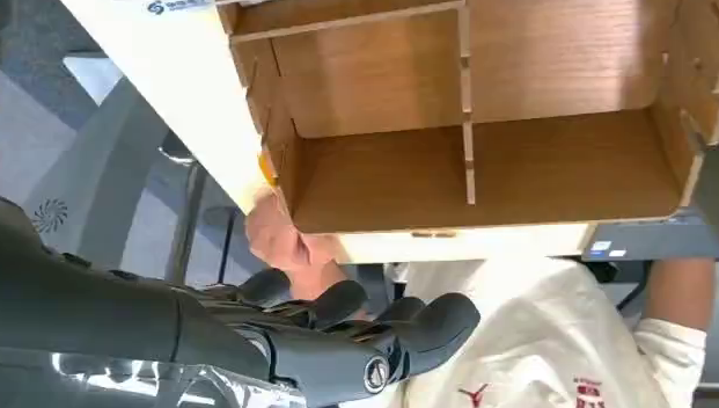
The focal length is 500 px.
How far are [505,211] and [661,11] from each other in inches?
4.34

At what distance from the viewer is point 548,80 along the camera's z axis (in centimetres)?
25.2

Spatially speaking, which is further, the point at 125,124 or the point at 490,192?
the point at 125,124

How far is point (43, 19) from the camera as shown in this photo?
51.02 inches

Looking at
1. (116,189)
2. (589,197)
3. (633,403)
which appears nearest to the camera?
(589,197)

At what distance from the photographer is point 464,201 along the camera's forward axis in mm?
252

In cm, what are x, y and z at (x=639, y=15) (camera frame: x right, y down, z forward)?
(12.4, -8.4, 22.7)

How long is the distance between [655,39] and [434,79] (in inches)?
3.94

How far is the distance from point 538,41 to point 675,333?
759 millimetres

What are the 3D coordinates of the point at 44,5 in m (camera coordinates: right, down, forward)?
(-0.836, -0.528, 1.254)

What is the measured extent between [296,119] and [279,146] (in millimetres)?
32

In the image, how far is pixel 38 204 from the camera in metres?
1.194

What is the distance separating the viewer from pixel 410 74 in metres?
0.256

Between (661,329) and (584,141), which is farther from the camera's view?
(661,329)

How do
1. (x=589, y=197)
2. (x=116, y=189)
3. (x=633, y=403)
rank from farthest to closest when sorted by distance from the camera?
(x=116, y=189), (x=633, y=403), (x=589, y=197)

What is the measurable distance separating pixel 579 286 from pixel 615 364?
129mm

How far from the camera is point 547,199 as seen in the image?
244 mm

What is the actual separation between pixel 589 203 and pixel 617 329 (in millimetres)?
685

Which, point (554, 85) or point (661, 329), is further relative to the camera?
point (661, 329)

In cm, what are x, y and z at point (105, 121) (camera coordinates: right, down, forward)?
(-69.5, -22.7, 132.0)

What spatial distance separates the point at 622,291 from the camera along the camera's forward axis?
95.4 cm

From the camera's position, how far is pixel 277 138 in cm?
25.2

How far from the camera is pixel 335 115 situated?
27.6 cm
